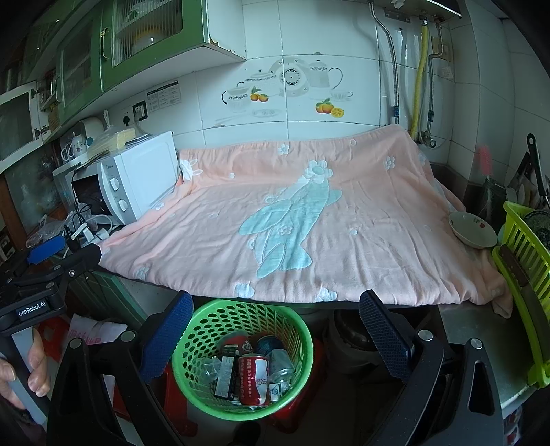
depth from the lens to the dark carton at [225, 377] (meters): 0.36
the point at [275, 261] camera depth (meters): 0.43
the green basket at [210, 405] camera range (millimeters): 259
